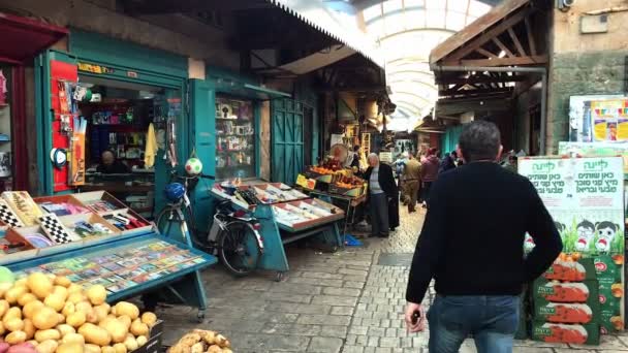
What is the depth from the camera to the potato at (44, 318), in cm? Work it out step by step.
Edge pixels: (31, 318), (60, 318)
True span across the view: about 15.7 cm
Span in pixels = 60 - 31 = 29 px
Focal length: about 530 px
Depth = focal length * true span / span in pixels = 530 * 15.7 / 29 = 286.9 cm
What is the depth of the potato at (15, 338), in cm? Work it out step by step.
Edge pixels: (4, 340), (26, 334)
True span across the view: about 11.5 cm
Span in pixels = sqrt((26 - 4)^2 + (340 - 334)^2) = 23 px
Depth = focal length * true span / span in pixels = 530 * 11.5 / 23 = 265.0 cm
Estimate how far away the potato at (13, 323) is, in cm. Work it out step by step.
Edge pixels: (3, 326), (24, 322)
True span across the view: about 10.8 cm
Span in pixels = sqrt((24 - 3)^2 + (326 - 322)^2) = 21 px
Depth = focal length * true span / span in pixels = 530 * 10.8 / 21 = 272.6 cm
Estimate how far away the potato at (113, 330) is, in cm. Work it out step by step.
Edge pixels: (98, 324), (128, 324)
True span across the view: about 16.5 cm
Span in pixels = 128 - 98 = 30 px
Depth = focal length * true span / span in pixels = 530 * 16.5 / 30 = 291.5 cm
